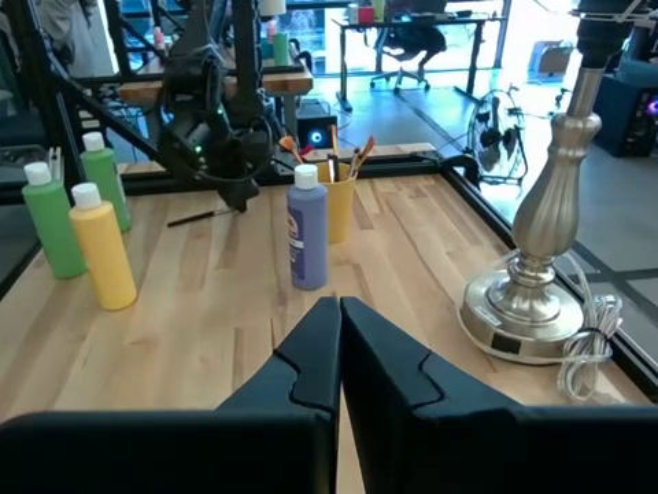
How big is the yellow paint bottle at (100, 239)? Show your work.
Real span ≈ 16.2 cm
Edge pixels: (82, 184), (123, 307)
Span in the image = √((123 − 82)² + (307 − 184)²) = 130 px
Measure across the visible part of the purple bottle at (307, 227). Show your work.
Real span ≈ 4.7 cm
Edge pixels: (288, 227), (326, 227)
Span in the image = 326 − 288 = 38 px
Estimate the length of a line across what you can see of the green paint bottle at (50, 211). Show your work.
Real span ≈ 16.3 cm
Edge pixels: (33, 164), (75, 276)
Span in the image = √((75 − 33)² + (276 − 164)²) = 120 px
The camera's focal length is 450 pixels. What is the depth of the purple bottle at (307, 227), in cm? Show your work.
Depth = focal length × real span / span in the image = 450 × 4.7 / 38 = 55.7 cm
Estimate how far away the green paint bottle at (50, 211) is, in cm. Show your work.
Depth = focal length × real span / span in the image = 450 × 16.3 / 120 = 61.1 cm
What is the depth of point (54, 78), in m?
0.749
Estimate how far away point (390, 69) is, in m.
4.484
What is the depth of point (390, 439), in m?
0.068
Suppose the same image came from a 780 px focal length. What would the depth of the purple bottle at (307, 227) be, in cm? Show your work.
Depth = focal length × real span / span in the image = 780 × 4.7 / 38 = 96.5 cm
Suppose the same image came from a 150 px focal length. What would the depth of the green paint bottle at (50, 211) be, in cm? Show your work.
Depth = focal length × real span / span in the image = 150 × 16.3 / 120 = 20.4 cm
